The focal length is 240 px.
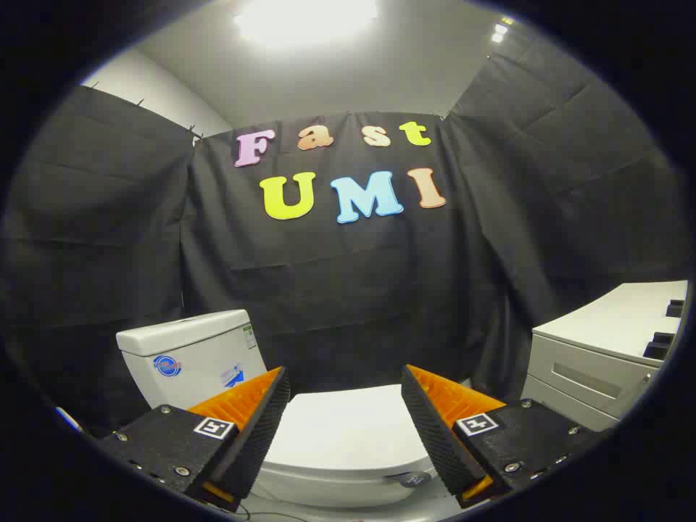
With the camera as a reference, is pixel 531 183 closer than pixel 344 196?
Yes

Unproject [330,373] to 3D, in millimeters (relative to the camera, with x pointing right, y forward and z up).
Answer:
(-94, 1109, -667)

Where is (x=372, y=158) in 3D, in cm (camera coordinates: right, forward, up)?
(15.4, 139.5, 75.8)

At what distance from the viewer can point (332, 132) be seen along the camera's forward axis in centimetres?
145.2

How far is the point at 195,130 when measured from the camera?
4.733ft

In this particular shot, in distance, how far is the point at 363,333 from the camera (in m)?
1.157

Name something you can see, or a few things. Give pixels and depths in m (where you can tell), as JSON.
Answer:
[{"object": "white tank", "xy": [188, 355], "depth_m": 0.323}, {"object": "white cabinet", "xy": [595, 362]}, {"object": "bright ceiling light", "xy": [305, 18]}]

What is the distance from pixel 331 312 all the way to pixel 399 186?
0.917 metres

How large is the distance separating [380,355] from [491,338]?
627 mm

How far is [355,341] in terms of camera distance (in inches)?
45.13

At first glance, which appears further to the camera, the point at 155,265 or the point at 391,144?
the point at 391,144

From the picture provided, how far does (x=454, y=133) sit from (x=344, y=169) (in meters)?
0.855

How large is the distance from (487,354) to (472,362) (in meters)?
0.138

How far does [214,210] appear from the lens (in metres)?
1.184

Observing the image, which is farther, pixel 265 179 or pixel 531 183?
pixel 265 179

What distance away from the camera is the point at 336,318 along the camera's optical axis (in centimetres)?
116.1

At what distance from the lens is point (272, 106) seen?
2.103 metres

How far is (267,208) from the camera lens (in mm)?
1266
